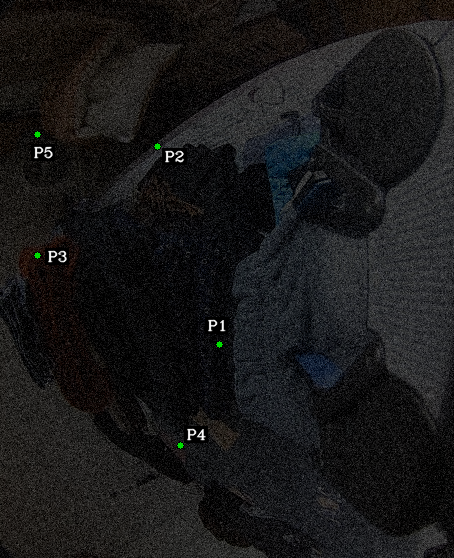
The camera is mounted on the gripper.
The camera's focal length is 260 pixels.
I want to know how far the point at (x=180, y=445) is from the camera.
Approximately 104.5 centimetres
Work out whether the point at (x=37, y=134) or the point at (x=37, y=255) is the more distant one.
The point at (x=37, y=134)
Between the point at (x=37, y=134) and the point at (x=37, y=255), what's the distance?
Approximately 118.1 centimetres
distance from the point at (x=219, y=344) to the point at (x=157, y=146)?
Approximately 46.5 centimetres
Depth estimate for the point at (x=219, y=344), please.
Approximately 24.2 centimetres
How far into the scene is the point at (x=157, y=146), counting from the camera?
Approximately 49.9 centimetres
